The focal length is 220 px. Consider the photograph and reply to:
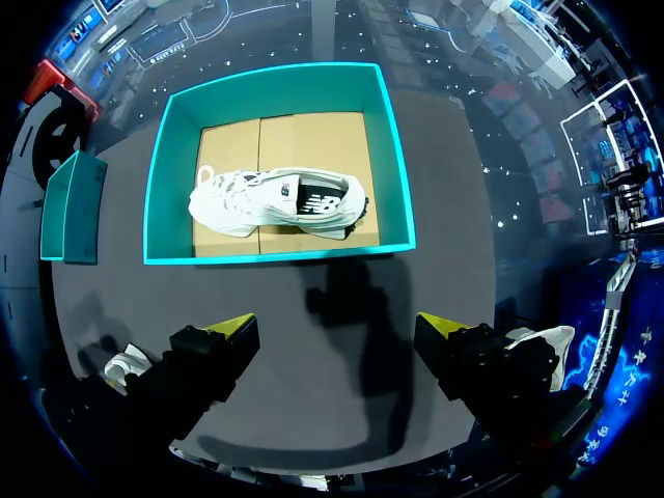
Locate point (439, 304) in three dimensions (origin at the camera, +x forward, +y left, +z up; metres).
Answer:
(0.383, -0.200, -0.127)

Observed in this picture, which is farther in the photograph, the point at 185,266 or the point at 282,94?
the point at 185,266

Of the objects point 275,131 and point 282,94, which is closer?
point 282,94

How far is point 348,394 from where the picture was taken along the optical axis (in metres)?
0.36

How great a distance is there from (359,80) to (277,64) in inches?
11.00

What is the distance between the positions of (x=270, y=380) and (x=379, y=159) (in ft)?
1.48

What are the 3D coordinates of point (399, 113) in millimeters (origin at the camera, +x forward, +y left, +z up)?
(417, -140, 278)

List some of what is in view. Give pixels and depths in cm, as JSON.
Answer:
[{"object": "open teal shoebox", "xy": [281, 254], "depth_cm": 23.6}]

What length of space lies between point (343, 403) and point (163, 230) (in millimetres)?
457

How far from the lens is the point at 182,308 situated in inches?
13.88

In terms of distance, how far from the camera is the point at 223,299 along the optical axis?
0.36m

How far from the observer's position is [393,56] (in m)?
0.44

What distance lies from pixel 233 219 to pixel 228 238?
0.290ft

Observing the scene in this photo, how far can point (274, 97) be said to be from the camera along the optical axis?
1.081 feet

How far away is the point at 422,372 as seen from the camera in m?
0.37

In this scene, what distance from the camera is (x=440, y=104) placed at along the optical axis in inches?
16.86

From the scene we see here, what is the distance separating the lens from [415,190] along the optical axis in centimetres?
40.1

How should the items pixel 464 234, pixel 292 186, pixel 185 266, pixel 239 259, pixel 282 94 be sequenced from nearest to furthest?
1. pixel 239 259
2. pixel 292 186
3. pixel 282 94
4. pixel 185 266
5. pixel 464 234
